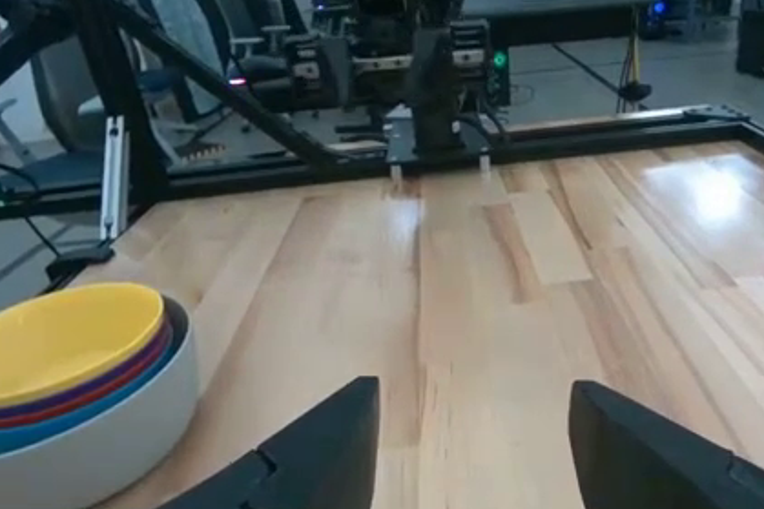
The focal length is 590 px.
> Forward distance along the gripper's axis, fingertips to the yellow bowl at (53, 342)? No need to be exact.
24 centimeters
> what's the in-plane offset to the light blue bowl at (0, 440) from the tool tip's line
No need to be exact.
left 22 centimeters; down 11 centimeters
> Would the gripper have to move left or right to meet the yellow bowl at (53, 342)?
left
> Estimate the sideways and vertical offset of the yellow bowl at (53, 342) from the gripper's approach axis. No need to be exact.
left 25 centimeters; down 10 centimeters
